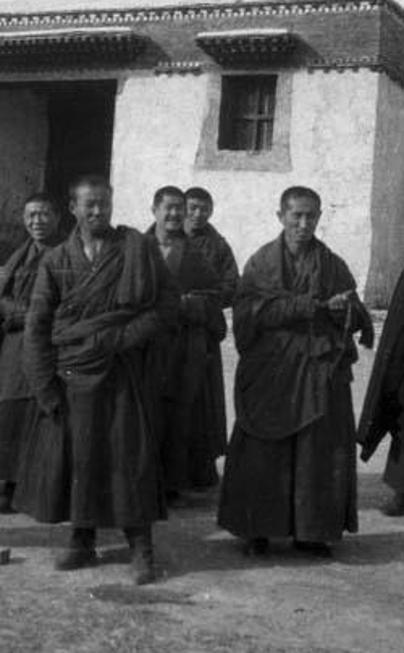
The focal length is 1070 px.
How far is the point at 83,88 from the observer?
59.7 feet

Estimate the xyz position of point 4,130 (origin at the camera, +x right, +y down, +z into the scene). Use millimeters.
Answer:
(-3487, -3457, 18747)

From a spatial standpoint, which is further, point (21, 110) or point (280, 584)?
point (21, 110)

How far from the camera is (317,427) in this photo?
5.00 metres

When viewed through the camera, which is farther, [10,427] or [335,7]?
[335,7]

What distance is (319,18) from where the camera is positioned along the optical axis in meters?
15.2

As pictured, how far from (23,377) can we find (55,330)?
1.03 m

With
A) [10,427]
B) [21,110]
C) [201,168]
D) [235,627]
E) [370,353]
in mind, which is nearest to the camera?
[235,627]

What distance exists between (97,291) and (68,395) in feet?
1.55

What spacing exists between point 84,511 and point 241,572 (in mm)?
785

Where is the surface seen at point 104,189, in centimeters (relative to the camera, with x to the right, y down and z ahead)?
(-43, -60, 466)

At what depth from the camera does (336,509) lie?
5.02 meters

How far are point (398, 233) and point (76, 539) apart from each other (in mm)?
12313

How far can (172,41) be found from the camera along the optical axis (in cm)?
1621

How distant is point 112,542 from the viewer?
5.24 metres

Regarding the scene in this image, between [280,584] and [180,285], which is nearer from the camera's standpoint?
[280,584]

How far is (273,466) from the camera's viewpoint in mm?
5038

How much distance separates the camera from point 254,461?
16.6 feet

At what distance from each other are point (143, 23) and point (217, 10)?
1.27 meters

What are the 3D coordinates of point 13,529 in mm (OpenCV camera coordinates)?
(-952, 1024, 5485)

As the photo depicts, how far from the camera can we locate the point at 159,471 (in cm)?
473

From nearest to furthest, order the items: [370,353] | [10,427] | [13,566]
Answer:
[13,566] < [10,427] < [370,353]

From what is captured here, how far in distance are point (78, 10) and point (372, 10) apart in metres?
4.61
